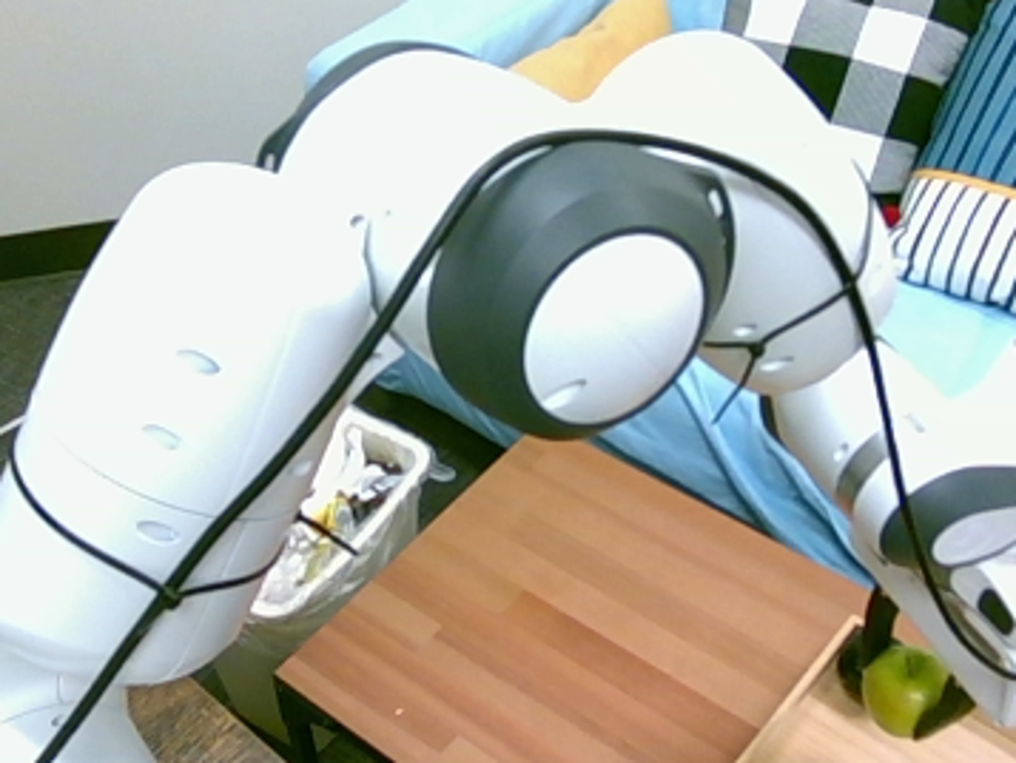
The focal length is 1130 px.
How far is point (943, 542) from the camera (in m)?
0.68
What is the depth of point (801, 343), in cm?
51.4
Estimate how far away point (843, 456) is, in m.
0.71
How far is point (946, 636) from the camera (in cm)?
82.3
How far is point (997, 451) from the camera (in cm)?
66.9
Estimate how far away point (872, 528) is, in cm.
69.3
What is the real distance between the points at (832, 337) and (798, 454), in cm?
24.6
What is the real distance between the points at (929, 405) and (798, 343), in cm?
23.1
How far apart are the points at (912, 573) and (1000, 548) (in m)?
0.16
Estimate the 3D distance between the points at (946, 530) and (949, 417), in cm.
7.0
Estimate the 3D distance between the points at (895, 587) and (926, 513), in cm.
22.7
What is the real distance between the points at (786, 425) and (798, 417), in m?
0.01
